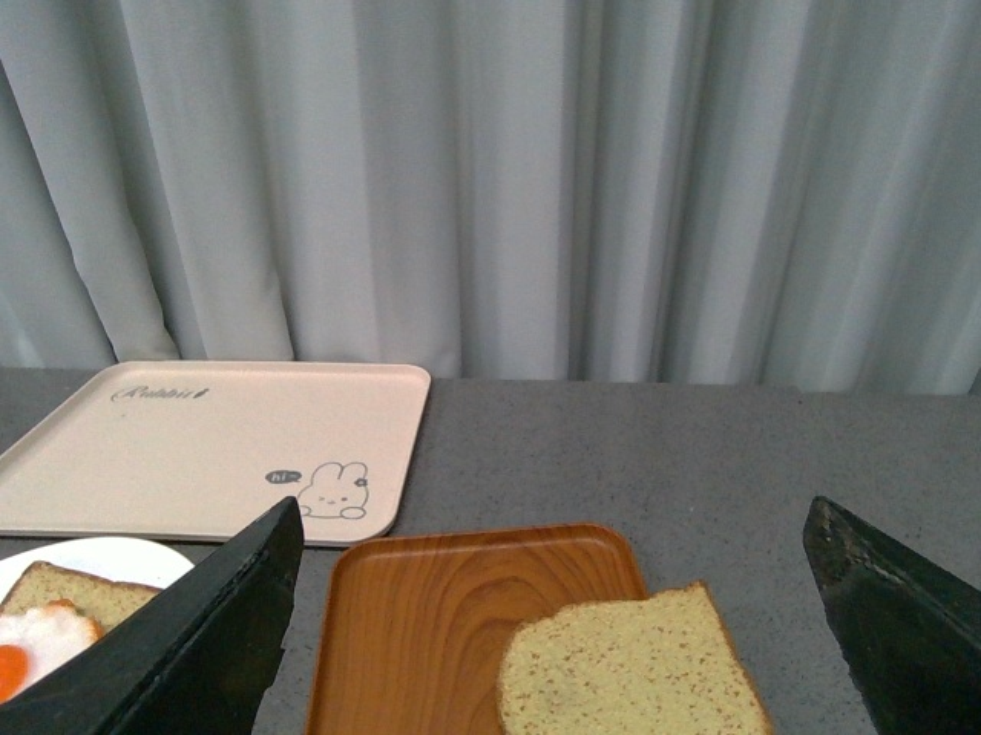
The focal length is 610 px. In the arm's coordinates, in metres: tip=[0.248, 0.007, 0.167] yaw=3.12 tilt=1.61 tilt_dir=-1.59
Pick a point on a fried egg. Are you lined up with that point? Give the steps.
Fried egg: pixel (46, 636)
Where the gripper would land if lowered vertically: below the picture
Offset right in the picture ≈ -0.283 m
Offset up in the picture ≈ 0.170 m
Picture right, in the arm's axes = (cos(yaw), sin(yaw)) = (cos(3.12), sin(3.12)) = (-1.000, 0.022)
Picture up, in the arm's axes = (-sin(yaw), cos(yaw)) = (-0.022, -1.000)
Move = offset right · picture right + offset up · picture up = -0.283 · (-1.000, 0.022) + 0.170 · (-0.022, -1.000) = (0.279, -0.176) m
Goal = tip + move = (0.248, 0.007) + (0.279, -0.176) = (0.527, -0.169) m
Distance to move = √(0.279² + (-0.176)²) = 0.330 m
Lined up (within 0.02 m)? 0.330 ≥ 0.02, so no
